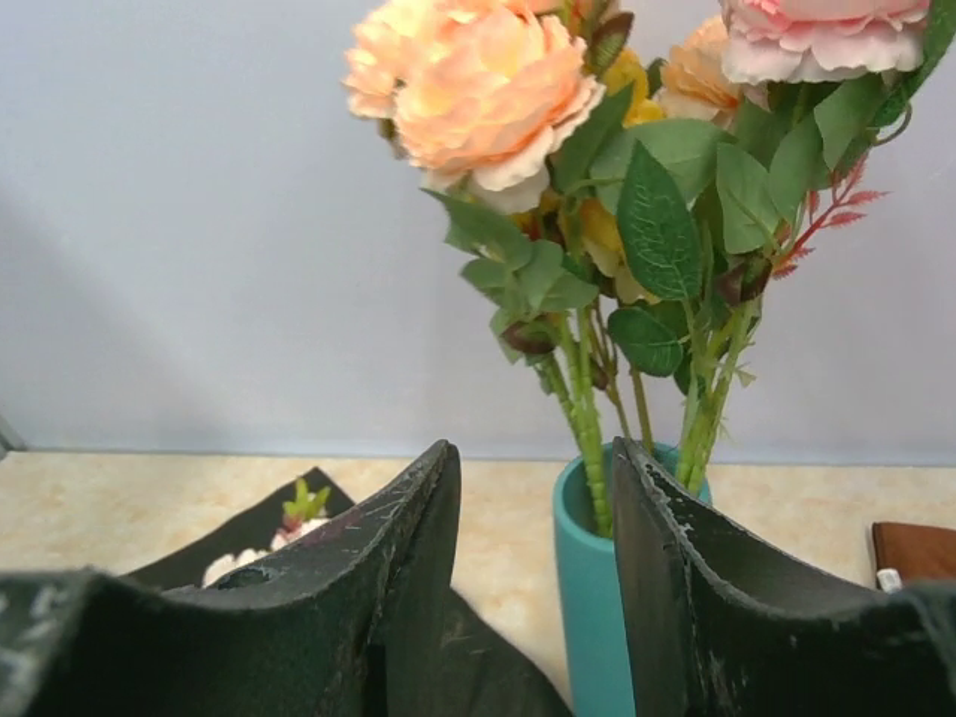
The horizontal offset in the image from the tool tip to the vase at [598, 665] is twenty-six millimetres right.
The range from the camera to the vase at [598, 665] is three hundred nineteen millimetres.
